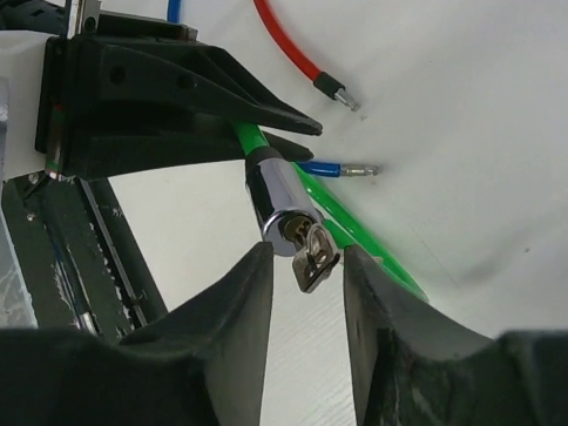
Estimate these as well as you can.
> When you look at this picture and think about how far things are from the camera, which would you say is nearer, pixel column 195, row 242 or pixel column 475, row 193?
Pixel column 475, row 193.
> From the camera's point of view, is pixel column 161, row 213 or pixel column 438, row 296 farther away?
Pixel column 161, row 213.
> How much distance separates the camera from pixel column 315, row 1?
About 0.451 meters.
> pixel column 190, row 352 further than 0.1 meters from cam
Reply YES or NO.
NO.
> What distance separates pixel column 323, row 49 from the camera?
About 0.435 meters.
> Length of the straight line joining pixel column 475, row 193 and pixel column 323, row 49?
About 0.201 meters.
